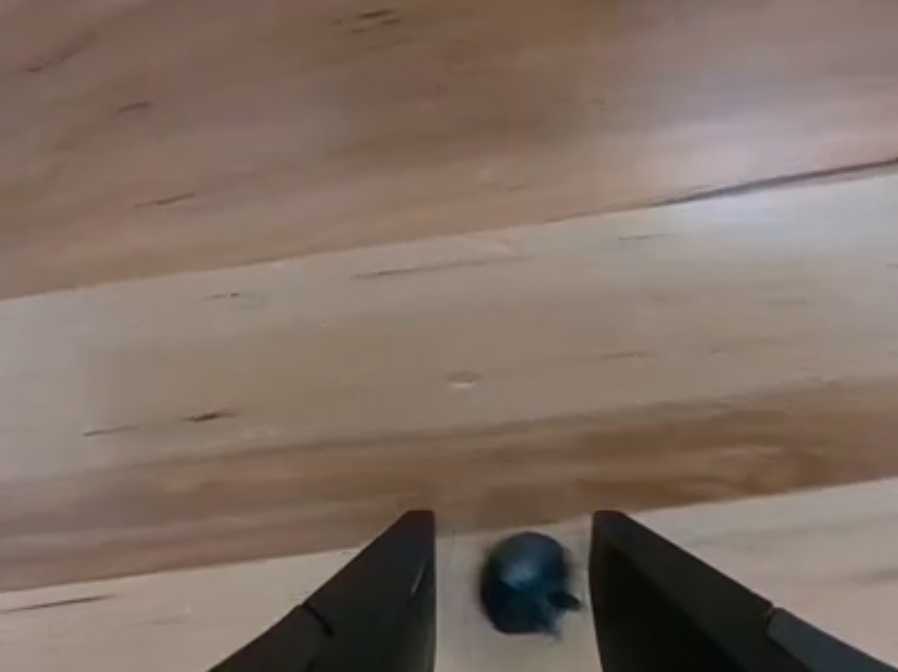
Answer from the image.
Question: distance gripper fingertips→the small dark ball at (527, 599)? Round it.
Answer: 1 cm

